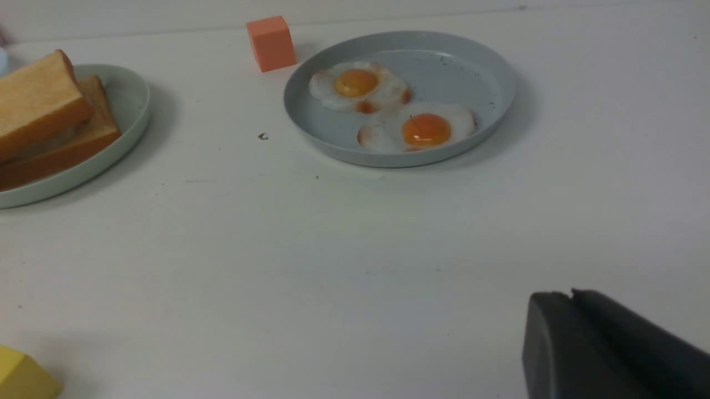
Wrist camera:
How far off is the yellow block seen at (23,377) from whoever took this picture? A rough figure will do. Tell me briefly. The distance between the lens and the yellow block seen at (23,377) is 236 millimeters.
How far off is the point at (238,211) from whoever took this picture? A rough figure will do. Tell me briefly. The distance between the lens and the point at (238,211) is 347 millimeters.
How far off is the point at (1,232) from whoever took this picture? A rough figure will do. Tell me briefly. The distance between the lens and the point at (1,232) is 351 millimeters.
How far off is the point at (177,374) from whoever took this picture? A rough figure will do. Tell me briefly. The distance between the lens and the point at (177,374) is 262 millimeters.
How far off is the point at (502,311) from whoever took this picture? A rough figure will do. Tell me briefly. The distance between the lens and the point at (502,311) is 274 millimeters.
